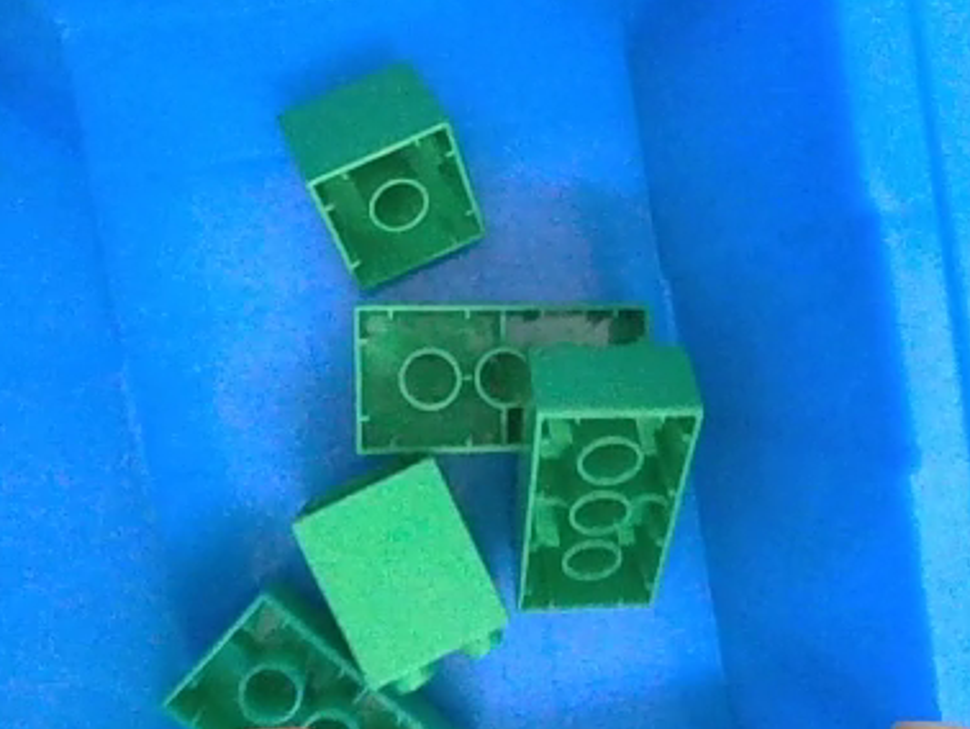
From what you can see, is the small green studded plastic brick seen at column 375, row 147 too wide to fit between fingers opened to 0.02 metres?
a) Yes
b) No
a
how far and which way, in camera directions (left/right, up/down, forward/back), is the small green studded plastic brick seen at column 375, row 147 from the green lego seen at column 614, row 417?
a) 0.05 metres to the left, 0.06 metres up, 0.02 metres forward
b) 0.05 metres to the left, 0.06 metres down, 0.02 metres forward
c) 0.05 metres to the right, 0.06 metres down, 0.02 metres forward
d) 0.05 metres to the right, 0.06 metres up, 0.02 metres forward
a
